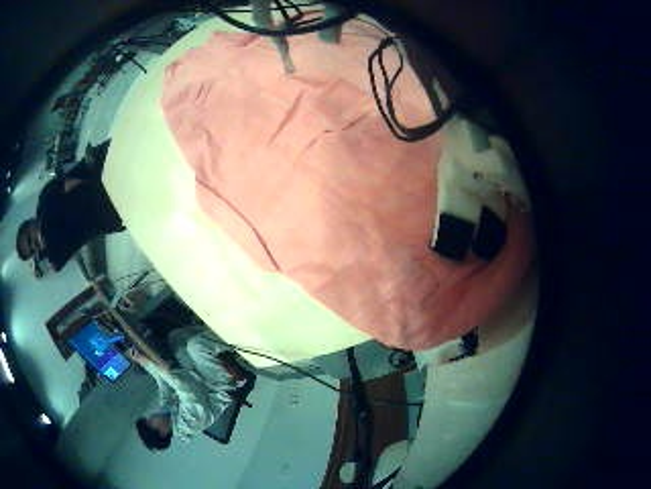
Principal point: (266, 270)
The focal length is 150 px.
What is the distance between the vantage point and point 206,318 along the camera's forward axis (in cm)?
35.9

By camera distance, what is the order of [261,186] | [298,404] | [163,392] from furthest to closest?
1. [298,404]
2. [163,392]
3. [261,186]

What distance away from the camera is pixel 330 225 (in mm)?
158

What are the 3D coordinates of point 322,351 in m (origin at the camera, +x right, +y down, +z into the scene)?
(0.118, 0.168, 0.285)

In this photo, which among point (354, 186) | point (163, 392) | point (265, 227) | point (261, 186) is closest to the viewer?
point (354, 186)

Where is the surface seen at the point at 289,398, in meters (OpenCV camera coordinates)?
(0.274, 1.459, 1.411)

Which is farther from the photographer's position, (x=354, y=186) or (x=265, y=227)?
(x=265, y=227)

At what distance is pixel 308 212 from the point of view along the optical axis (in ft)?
0.524

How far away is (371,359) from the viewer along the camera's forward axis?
1.513 ft

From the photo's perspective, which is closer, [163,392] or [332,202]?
[332,202]

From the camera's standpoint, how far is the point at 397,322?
186 millimetres

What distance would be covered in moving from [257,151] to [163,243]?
262 mm

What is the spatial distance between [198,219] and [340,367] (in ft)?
2.147

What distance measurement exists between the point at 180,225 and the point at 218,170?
0.443 feet

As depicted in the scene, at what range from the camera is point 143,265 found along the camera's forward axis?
1.736 metres

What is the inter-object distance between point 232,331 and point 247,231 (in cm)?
25.2

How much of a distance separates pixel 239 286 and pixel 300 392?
1.835 metres

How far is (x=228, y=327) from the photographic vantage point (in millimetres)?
341

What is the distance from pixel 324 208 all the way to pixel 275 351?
31.5 cm

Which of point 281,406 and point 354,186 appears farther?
point 281,406

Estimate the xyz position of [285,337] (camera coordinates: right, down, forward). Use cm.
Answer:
(4.1, 13.5, 29.5)

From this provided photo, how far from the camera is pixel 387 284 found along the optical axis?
166 millimetres

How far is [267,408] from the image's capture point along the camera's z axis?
1380 mm
